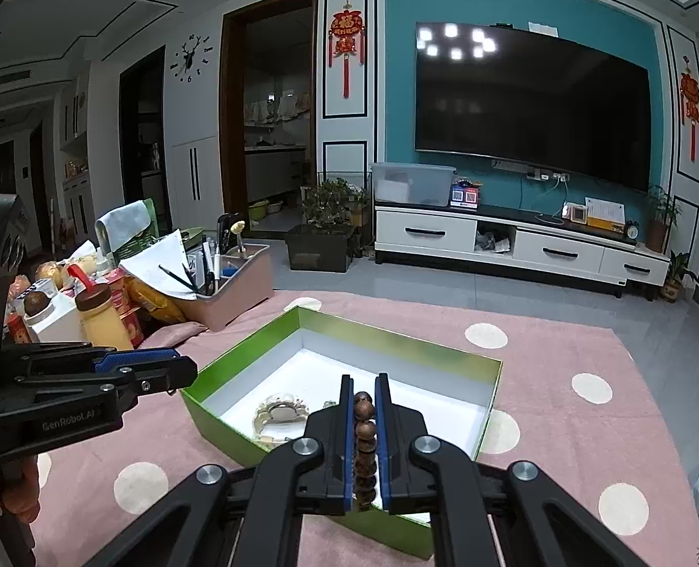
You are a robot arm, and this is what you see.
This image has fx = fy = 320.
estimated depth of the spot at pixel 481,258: 176 cm
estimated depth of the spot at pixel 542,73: 139 cm
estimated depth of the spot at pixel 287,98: 365 cm
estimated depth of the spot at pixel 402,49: 167 cm
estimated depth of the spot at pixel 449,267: 190 cm
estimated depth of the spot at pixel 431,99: 172 cm
